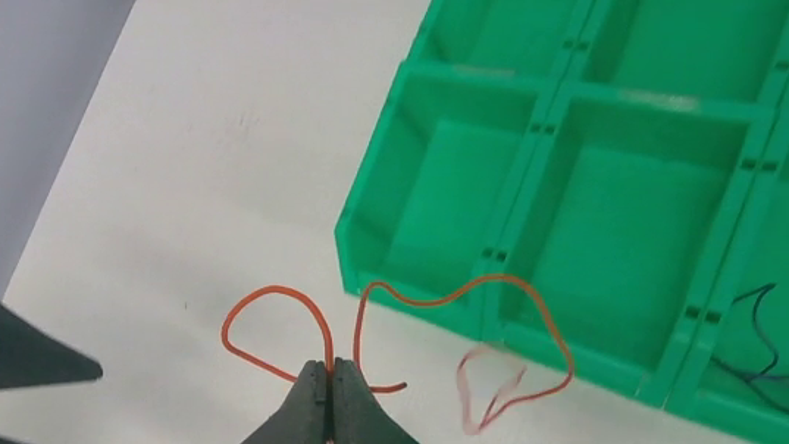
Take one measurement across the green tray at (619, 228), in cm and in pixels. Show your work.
Actual size ≈ 12.0 cm
Edges: (522, 186), (720, 261)
Size in pixels = √((720 − 522)² + (261 − 186)²) = 212 px
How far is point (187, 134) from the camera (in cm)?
64.2
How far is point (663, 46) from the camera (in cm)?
43.0
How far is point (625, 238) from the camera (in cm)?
40.8
